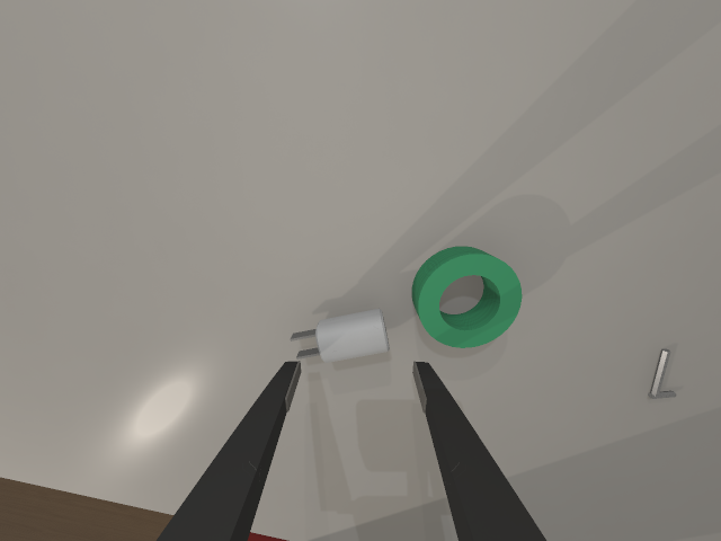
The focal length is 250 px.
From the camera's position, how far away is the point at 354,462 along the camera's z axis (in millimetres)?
195

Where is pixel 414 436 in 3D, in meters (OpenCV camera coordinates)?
(0.040, 0.123, 0.186)

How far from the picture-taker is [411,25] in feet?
0.374

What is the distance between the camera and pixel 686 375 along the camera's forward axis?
0.169 m

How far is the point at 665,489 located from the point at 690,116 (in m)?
0.274

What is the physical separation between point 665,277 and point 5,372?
0.427 m

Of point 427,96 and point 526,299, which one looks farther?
point 526,299

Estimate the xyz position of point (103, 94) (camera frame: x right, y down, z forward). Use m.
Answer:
(-0.125, -0.086, 0.123)

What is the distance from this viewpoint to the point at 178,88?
12.2 cm

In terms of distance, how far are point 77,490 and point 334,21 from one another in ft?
1.234

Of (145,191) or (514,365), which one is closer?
(145,191)

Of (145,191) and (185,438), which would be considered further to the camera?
(185,438)

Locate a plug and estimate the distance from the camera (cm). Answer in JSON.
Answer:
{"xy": [347, 337], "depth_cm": 13.7}

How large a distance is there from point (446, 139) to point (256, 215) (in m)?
0.108

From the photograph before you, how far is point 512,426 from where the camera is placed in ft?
0.600

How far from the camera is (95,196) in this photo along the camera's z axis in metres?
0.137

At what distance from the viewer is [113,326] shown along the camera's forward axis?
0.526ft

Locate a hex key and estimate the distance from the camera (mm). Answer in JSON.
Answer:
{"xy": [659, 378], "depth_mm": 166}

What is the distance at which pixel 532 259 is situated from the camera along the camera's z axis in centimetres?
14.6
